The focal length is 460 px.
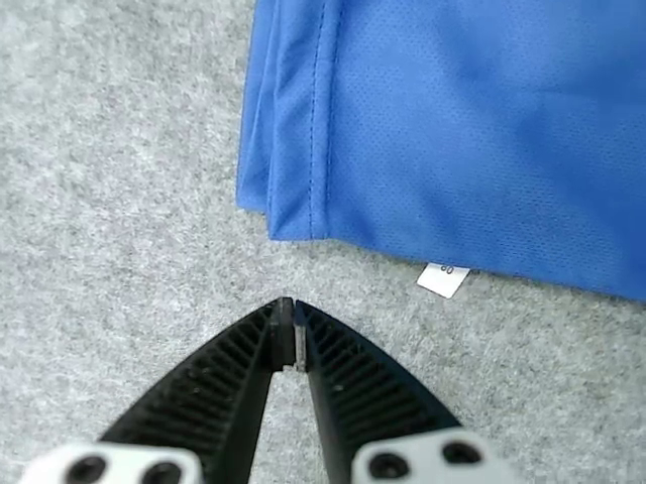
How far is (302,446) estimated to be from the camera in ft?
0.60

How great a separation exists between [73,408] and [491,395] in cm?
16.4

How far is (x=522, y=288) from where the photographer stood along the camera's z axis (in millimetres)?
158

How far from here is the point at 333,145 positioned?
14.1cm

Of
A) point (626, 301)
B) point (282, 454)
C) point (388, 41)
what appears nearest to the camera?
point (388, 41)

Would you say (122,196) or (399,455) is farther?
(122,196)

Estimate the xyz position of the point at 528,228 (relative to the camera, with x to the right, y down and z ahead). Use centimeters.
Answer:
(6.8, -0.3, 14.5)

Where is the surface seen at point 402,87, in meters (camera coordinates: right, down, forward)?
(0.027, -0.044, 0.136)

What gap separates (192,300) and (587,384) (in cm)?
14.6

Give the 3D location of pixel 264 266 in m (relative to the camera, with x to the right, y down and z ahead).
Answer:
(-0.016, 0.011, 0.163)

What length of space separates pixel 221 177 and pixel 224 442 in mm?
97

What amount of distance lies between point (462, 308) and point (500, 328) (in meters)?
0.01

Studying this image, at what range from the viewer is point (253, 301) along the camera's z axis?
0.549 feet

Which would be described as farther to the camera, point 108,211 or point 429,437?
point 108,211

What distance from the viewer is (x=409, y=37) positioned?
0.435 feet

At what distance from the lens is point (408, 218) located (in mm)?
146

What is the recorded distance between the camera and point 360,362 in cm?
9.8

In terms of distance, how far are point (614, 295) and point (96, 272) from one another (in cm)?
18.2

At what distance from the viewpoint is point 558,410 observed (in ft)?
0.56

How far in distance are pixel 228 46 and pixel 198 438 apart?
0.12 m

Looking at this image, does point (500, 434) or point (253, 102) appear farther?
point (500, 434)

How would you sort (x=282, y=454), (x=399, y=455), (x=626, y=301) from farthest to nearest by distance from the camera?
(x=282, y=454), (x=626, y=301), (x=399, y=455)

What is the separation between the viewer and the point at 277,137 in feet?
0.45
